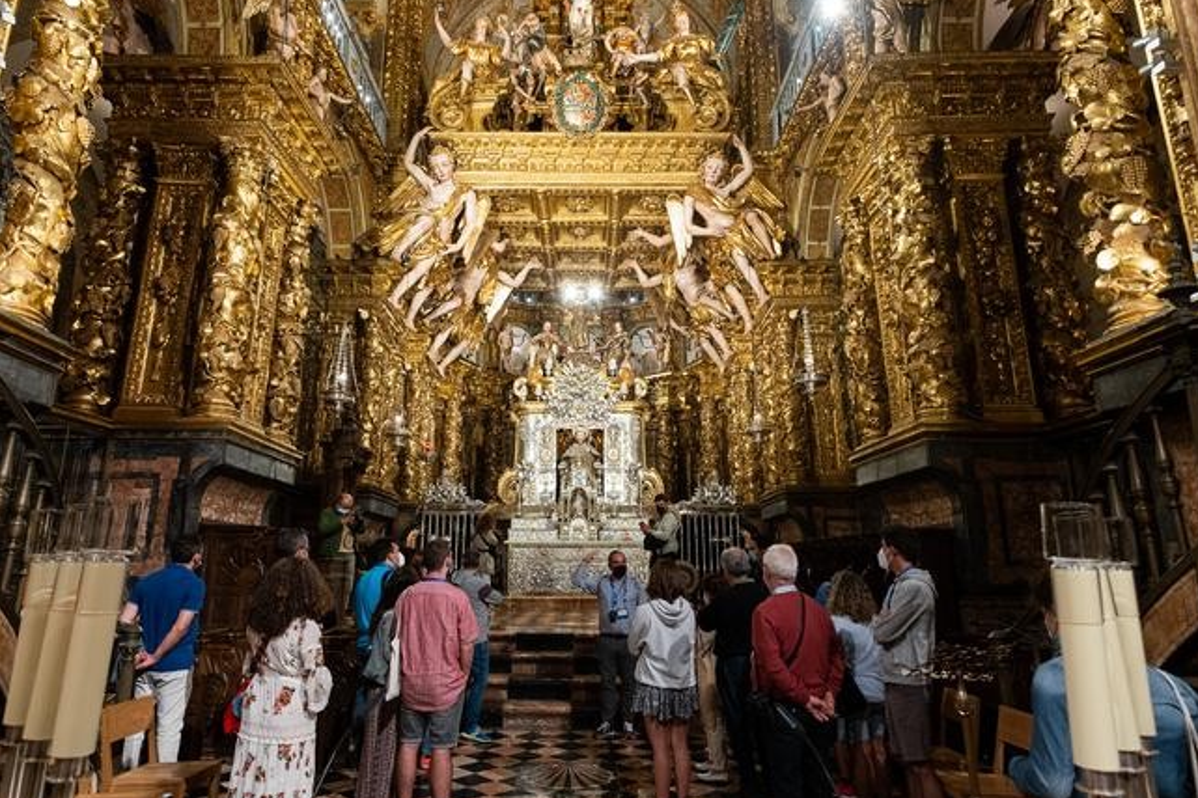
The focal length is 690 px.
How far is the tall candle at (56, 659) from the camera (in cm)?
147.5
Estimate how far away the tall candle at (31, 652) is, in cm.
154.8
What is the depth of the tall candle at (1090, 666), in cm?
124.9
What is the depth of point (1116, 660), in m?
1.227
